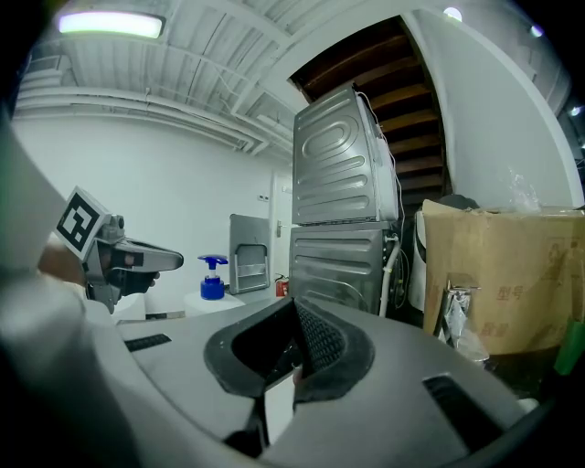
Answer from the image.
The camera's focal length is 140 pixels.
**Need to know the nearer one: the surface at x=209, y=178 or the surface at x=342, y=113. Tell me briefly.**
The surface at x=342, y=113, I think.

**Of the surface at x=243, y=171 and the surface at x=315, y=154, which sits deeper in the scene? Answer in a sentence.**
The surface at x=243, y=171 is further.

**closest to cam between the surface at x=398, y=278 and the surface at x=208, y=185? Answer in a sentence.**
The surface at x=398, y=278 is the nearer one.

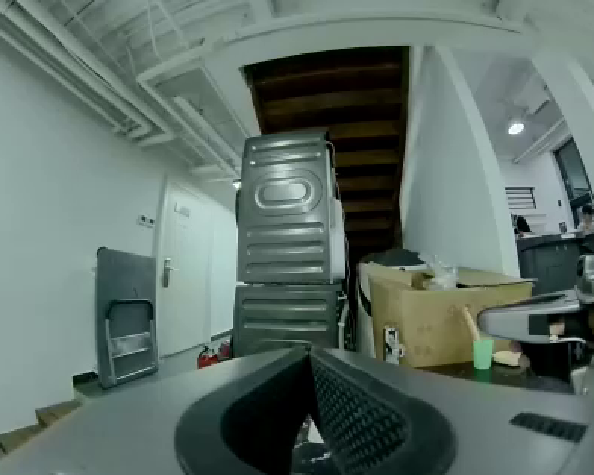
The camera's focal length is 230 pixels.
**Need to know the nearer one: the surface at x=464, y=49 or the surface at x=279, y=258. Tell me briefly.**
The surface at x=279, y=258, I think.

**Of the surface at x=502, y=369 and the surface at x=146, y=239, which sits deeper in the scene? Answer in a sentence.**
The surface at x=146, y=239 is further.

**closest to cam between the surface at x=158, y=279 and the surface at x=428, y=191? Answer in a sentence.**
The surface at x=428, y=191 is the nearer one.

